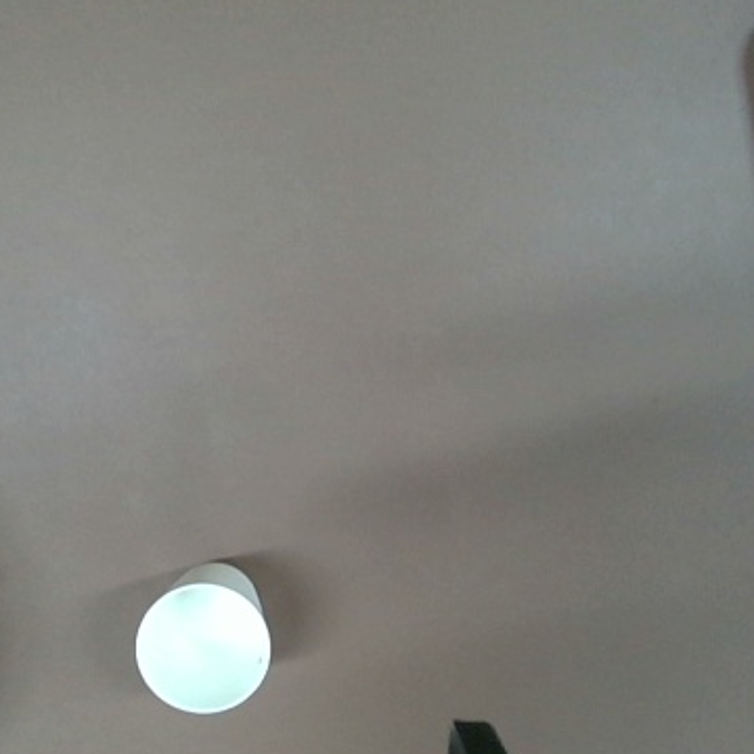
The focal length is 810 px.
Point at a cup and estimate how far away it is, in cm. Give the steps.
Pixel: (204, 646)
Edges: (163, 596), (254, 692)
Size in the image = √((254 - 163)² + (692 - 596)²) = 132 px
Physical size ≈ 7.5 cm
Depth = focal length × physical size / size in the image = 810 × 7.5 / 132 = 46.0 cm
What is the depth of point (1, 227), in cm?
51.0
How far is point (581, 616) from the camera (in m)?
0.54
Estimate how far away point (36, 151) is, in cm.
50.3
